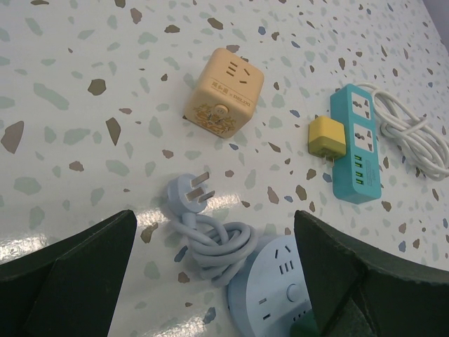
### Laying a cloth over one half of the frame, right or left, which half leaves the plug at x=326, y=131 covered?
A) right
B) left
A

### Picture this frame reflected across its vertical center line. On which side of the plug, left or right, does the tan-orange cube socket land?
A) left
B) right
B

